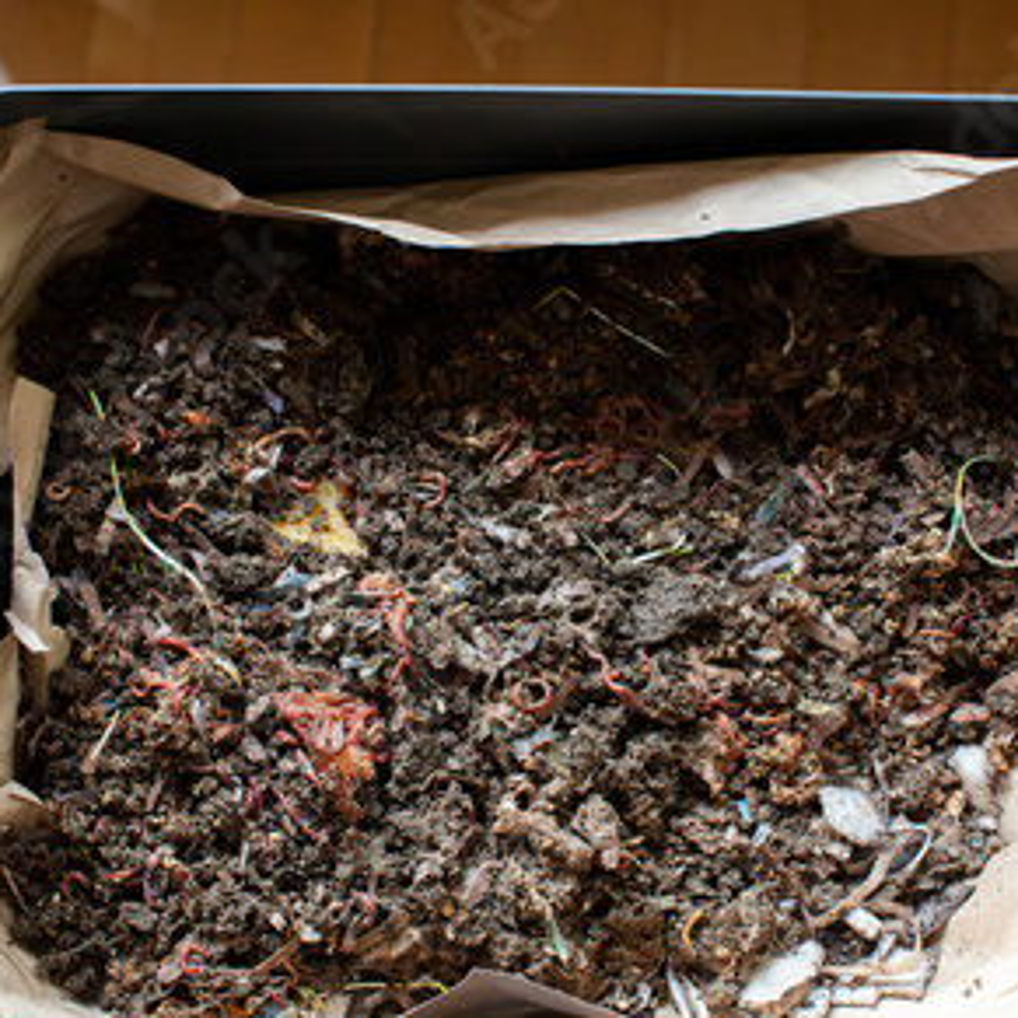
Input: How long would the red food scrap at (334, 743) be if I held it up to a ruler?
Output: Around 2.1 inches long.
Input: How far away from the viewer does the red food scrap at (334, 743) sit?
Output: Roughly 30.0 inches.
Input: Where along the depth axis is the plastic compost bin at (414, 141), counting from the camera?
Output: That's 30.1 inches.
